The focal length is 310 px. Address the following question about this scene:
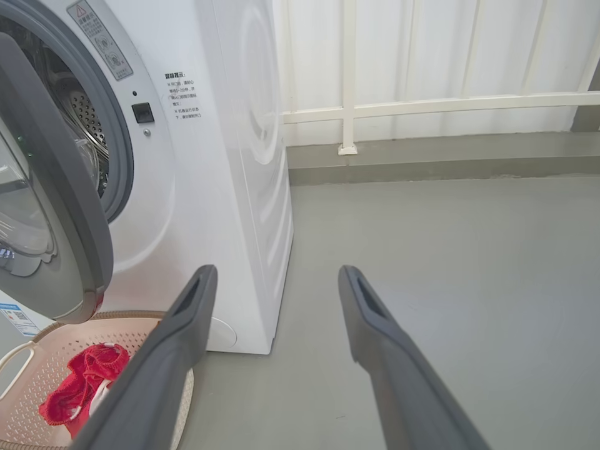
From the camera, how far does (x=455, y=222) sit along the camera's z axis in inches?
33.29

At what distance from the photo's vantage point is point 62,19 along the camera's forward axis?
274 millimetres

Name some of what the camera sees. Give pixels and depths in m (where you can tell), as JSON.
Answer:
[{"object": "basket", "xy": [2, 369]}, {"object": "steel drum", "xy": [84, 122], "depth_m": 0.341}, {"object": "door", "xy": [75, 207], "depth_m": 0.220}, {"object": "white railing", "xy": [430, 104], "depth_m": 1.012}]

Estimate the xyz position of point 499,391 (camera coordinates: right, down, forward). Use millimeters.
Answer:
(290, 244, 468)

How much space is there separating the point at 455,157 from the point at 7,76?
3.575 ft

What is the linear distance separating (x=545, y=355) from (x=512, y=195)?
0.559m

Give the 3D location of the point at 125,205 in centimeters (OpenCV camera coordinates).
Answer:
(-24.0, -2.7, 39.6)

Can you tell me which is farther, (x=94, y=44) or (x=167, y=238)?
(x=167, y=238)

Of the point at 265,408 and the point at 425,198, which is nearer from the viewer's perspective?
the point at 265,408

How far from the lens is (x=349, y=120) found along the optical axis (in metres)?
1.031

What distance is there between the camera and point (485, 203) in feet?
2.986

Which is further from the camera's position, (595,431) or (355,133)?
(355,133)

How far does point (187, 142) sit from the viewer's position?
31.9 centimetres

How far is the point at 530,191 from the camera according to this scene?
3.077 ft

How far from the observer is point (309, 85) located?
39.43 inches

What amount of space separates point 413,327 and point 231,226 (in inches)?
15.61

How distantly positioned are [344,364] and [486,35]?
1.005 m

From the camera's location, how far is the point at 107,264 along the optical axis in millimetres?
273
